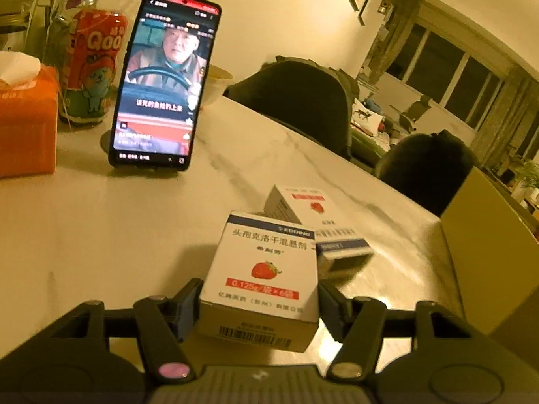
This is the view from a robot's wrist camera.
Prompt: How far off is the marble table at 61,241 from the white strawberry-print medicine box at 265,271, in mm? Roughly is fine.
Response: Around 125 millimetres.

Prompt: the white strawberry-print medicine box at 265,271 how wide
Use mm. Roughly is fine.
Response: Around 50 millimetres.

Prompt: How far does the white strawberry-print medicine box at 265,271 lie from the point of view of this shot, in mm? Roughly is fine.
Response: Around 138 millimetres.

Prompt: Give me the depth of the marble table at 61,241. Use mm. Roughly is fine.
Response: Around 147 millimetres.

